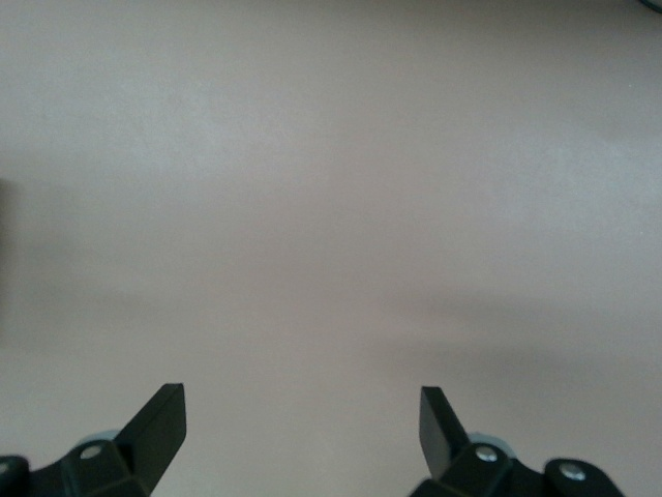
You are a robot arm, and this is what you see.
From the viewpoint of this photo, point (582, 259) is 54.5 cm away.
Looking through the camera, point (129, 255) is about 56.1 cm away.
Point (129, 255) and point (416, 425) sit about 47.8 cm from each other.
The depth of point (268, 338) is 57.1 cm.
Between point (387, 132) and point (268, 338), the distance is 32.8 cm.
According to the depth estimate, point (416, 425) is 58.2 cm from the camera.
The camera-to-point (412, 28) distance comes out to 51.2 cm.
